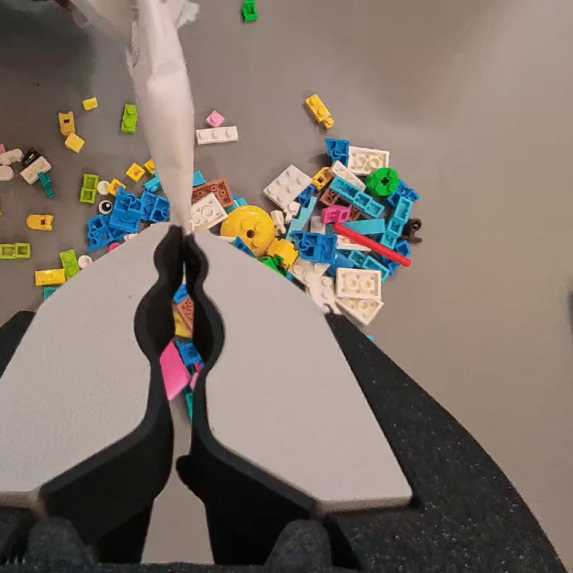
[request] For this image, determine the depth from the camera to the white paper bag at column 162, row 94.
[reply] About 11.7 cm from the camera.
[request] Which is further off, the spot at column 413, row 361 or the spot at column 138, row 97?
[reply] I think the spot at column 413, row 361.
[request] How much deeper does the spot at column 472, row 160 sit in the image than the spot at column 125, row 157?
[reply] 5.5 cm farther.
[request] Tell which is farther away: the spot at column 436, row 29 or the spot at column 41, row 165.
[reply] I think the spot at column 436, row 29.
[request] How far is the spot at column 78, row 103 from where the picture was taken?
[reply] 26.3 cm, roughly.
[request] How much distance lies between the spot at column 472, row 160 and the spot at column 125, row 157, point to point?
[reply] 20.9 cm or so.
